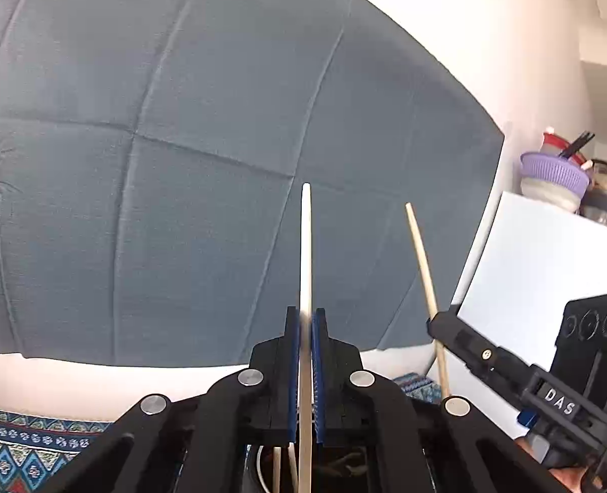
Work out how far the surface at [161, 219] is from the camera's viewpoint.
approx. 329 mm
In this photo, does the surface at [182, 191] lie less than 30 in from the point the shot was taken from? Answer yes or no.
yes
